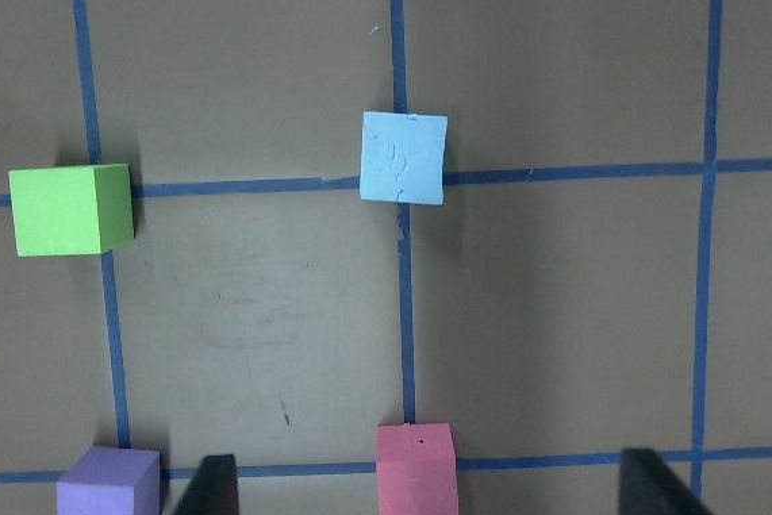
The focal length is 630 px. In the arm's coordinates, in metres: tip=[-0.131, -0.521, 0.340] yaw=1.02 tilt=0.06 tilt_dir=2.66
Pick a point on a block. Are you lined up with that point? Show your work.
Block: pixel (72, 210)
Going straight down, the gripper lands at: (396, 288)
Gap right in the image ≈ -0.232 m
Gap up in the image ≈ 0.068 m
Image right, in the arm's axes = (cos(yaw), sin(yaw)) = (cos(1.02), sin(1.02)) = (0.523, 0.852)
Image up, in the arm's axes = (-sin(yaw), cos(yaw)) = (-0.852, 0.523)
Move = gap right * image right + gap up * image up = -0.232 * (0.523, 0.852) + 0.068 * (-0.852, 0.523) = (-0.179, -0.162) m
Target = tip + move = (-0.131, -0.521) + (-0.179, -0.162) = (-0.310, -0.683) m
Distance to move = sqrt((-0.179)^2 + (-0.162)^2) = 0.241 m
Lined up (within 0.02 m)? 0.241 >= 0.02, so no
